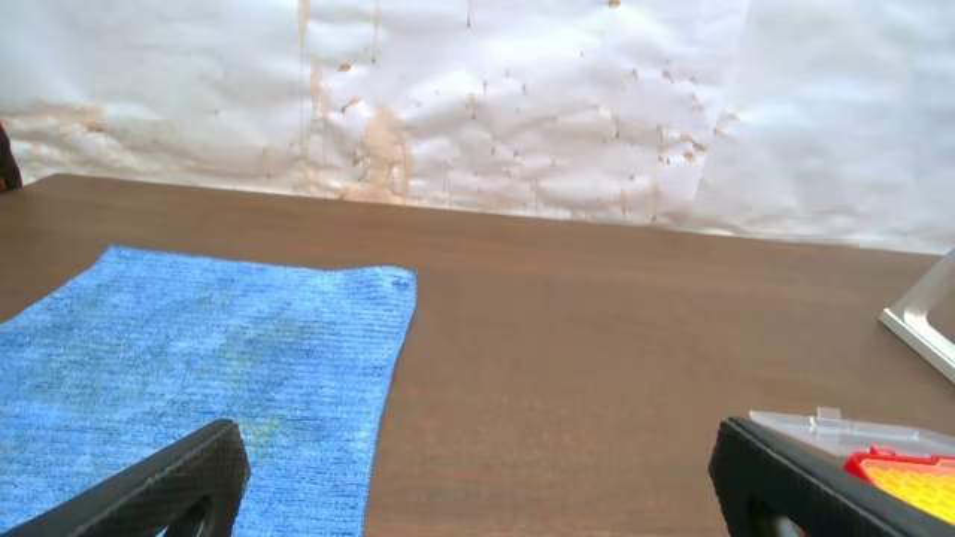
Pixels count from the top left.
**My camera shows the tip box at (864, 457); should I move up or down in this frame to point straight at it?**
Down

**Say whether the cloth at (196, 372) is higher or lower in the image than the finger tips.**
Higher

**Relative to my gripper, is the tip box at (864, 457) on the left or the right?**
Right

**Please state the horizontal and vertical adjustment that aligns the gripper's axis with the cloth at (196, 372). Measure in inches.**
Left 7.9 in; down 5.5 in

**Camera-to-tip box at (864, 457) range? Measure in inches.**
9.4 in

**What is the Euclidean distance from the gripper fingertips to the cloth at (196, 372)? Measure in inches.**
12.0 in

